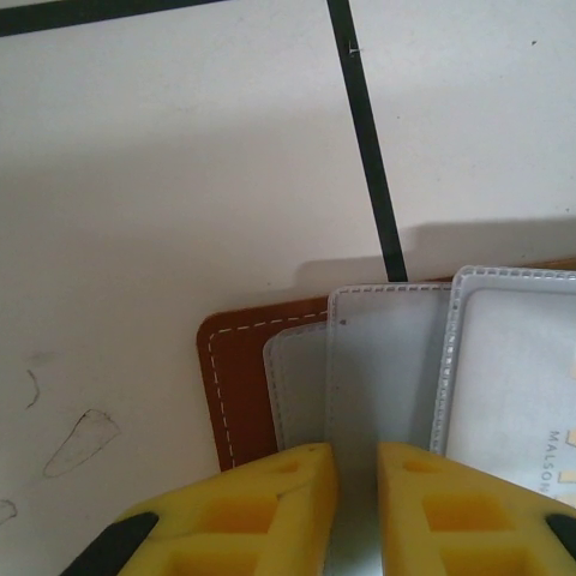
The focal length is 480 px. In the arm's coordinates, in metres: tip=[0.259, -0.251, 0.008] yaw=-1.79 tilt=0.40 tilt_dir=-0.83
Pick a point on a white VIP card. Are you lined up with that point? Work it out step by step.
White VIP card: pixel (573, 387)
Going straight down, the gripper lands at: (349, 463)
Offset right in the image ~ 0.040 m
Offset up in the image ~ 0.017 m
Image right, in the arm's axes = (cos(yaw), sin(yaw)) = (cos(-1.79), sin(-1.79)) = (-0.217, -0.976)
Image up, in the arm's axes = (-sin(yaw), cos(yaw)) = (0.976, -0.217)
Move = offset right * image right + offset up * image up = 0.040 * (-0.217, -0.976) + 0.017 * (0.976, -0.217) = (0.008, -0.043) m
New position = tip + move = (0.259, -0.251) + (0.008, -0.043) = (0.267, -0.294) m
Length of the move = sqrt(0.008**2 + (-0.043)**2) = 0.044 m
Lined up (within 0.02 m)? 0.044 >= 0.02, so no
